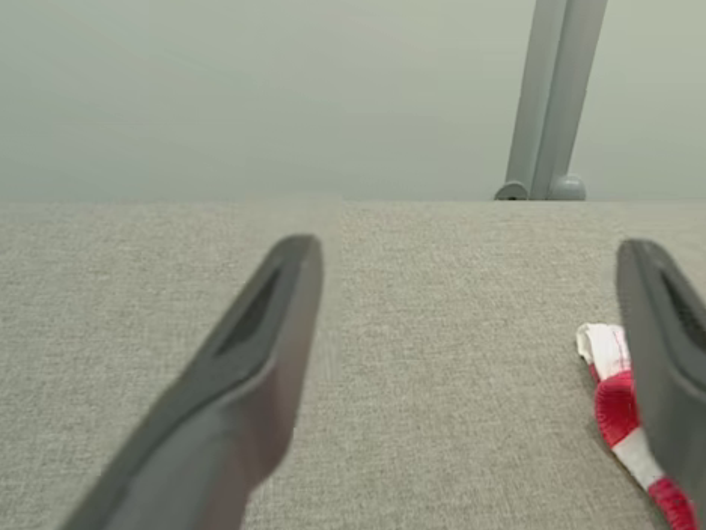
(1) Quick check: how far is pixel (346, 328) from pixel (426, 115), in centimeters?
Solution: Just about 44.1 centimeters.
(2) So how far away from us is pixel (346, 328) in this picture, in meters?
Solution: Looks like 0.317 meters.
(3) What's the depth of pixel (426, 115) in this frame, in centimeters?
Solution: 71.4 centimeters or so.
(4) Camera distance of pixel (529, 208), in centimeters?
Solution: Its depth is about 44.9 centimeters.
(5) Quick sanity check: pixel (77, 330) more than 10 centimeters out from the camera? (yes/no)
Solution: Yes
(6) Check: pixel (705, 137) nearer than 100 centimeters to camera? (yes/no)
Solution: Yes
